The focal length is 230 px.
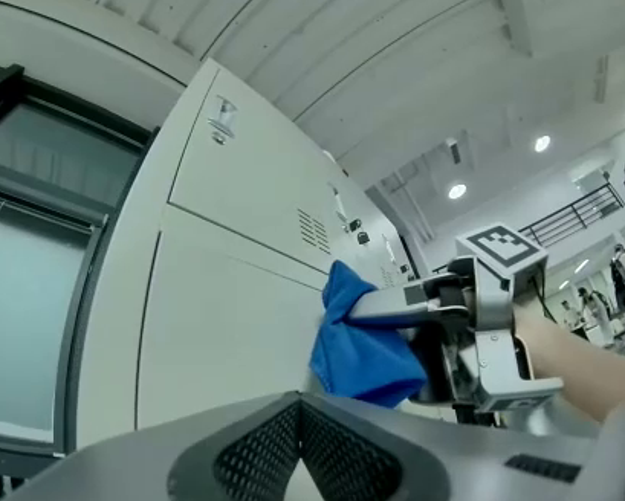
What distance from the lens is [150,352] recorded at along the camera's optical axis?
0.109 meters

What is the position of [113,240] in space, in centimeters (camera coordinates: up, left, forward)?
(1.0, 12.8, 12.0)

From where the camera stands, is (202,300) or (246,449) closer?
(246,449)

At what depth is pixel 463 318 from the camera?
0.164 meters

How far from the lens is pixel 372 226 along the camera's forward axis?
2.192 feet

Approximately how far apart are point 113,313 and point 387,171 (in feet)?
6.293

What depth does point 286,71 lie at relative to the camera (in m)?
1.311

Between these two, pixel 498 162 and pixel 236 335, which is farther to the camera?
pixel 498 162

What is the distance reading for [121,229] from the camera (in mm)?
128

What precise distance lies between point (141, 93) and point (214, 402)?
1.499 meters

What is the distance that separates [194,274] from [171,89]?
4.462ft

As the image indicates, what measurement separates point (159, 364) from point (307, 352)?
14.0cm

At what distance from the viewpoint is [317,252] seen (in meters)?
0.328

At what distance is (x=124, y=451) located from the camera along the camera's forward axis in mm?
41

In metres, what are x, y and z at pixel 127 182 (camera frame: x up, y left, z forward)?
(0.343, 0.857, 0.889)

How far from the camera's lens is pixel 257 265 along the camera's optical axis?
0.721 feet

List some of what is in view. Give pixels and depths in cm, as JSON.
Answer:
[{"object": "cloth", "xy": [361, 338], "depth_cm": 19.0}]

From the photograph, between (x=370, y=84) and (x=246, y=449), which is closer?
(x=246, y=449)
